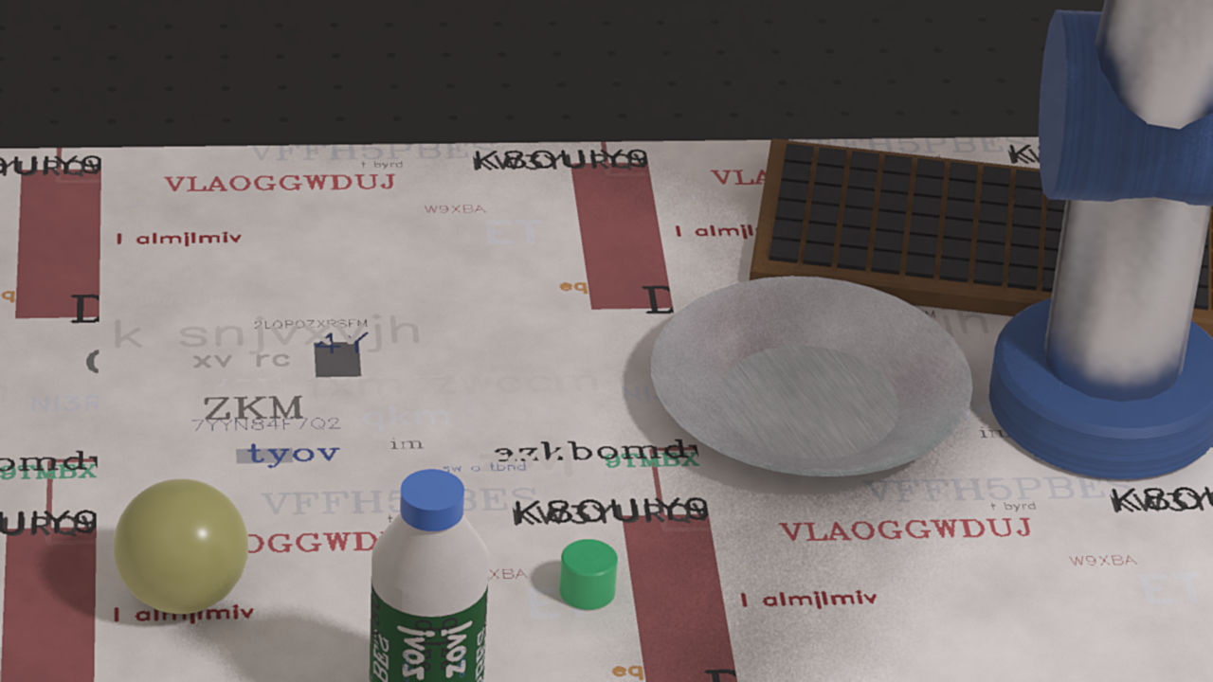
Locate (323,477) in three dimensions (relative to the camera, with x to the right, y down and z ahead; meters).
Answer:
(-0.147, 0.071, 2.070)

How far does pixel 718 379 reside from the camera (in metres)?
2.144

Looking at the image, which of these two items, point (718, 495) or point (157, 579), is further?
point (718, 495)

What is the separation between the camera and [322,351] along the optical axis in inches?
84.77

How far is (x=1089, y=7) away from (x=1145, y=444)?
6.898 ft

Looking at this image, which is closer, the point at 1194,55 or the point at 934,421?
the point at 1194,55

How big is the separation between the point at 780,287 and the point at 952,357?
0.107 meters

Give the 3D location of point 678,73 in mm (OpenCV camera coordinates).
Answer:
(72, -269, 3999)

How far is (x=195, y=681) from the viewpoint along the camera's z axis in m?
1.943

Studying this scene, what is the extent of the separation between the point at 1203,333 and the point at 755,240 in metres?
0.259

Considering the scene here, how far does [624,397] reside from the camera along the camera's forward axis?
2135 mm

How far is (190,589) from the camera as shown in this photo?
194.5 cm

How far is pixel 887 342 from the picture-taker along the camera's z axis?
2167 mm

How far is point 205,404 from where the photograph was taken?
2112 mm

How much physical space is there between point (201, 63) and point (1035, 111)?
2.733 feet

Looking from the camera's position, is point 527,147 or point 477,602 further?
point 527,147

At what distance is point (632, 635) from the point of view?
198.5 centimetres

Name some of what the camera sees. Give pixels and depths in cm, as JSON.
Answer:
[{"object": "plate", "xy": [811, 376], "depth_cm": 215.1}, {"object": "cylinder", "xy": [588, 574], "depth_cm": 198.4}]
